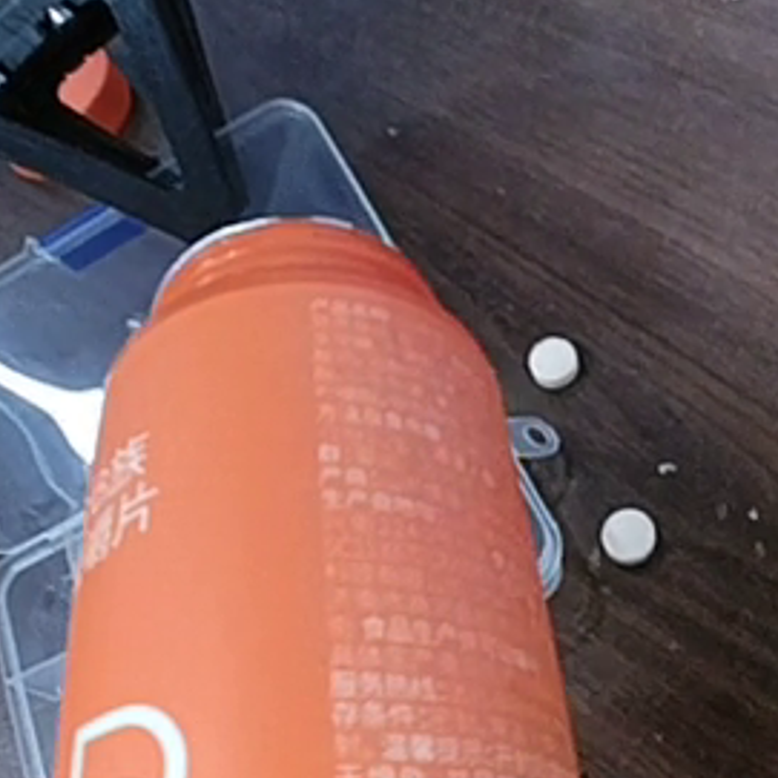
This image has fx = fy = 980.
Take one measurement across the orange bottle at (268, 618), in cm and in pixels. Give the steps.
Actual size: about 4.5 cm
Endpoints: (73, 618), (546, 618)
Size in pixels = 546 - 73 = 473 px
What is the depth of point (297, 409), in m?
0.093
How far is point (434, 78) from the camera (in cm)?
28.6
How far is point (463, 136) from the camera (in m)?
0.270
